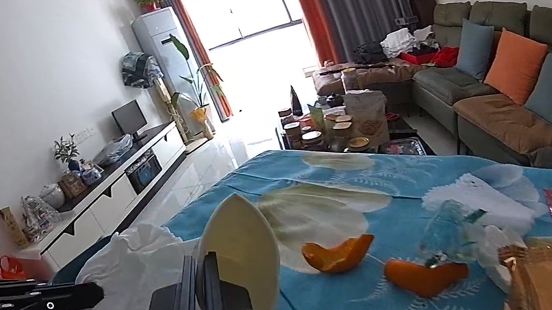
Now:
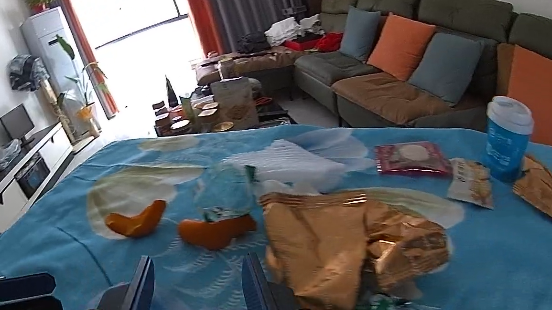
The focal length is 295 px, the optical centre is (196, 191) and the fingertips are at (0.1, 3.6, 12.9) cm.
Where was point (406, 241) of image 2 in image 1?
out of view
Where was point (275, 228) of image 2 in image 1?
[518, 285]
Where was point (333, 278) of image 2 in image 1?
out of view
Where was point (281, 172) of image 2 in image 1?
[493, 216]
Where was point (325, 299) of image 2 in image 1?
out of view
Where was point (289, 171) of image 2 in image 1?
[500, 216]
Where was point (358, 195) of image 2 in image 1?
out of view
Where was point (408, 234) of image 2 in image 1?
out of view
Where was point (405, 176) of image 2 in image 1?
out of view
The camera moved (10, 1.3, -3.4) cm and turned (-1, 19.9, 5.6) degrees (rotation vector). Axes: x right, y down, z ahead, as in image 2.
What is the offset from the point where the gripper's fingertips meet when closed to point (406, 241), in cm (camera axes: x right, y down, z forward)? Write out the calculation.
Match in image 1: out of view, so can't triangulate
Depth by eye ~ 14.5 cm
Right of the camera ~ 12.8 cm
Down from the camera ~ 3.0 cm
Offset = (right, down, depth) - fingertips = (12.8, 3.0, 14.5) - (0.1, 3.6, 12.9) = (12.7, -0.6, 1.6) cm
Between the fingers? no
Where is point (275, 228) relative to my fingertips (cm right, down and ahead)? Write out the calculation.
Match in image 1: (518, 285)
Lens distortion: too large to triangulate
Depth by eye ~ 17.5 cm
Right of the camera = (x - centre x) * depth / focal length = (275 - 196) * 17.5 / 295 = 4.7 cm
Down from the camera = (y - centre y) * depth / focal length = (228 - 191) * 17.5 / 295 = 2.2 cm
Offset = (right, down, depth) - fingertips = (4.7, 2.2, 17.5) - (0.1, 3.6, 12.9) = (4.6, -1.4, 4.6) cm
Between the fingers? no
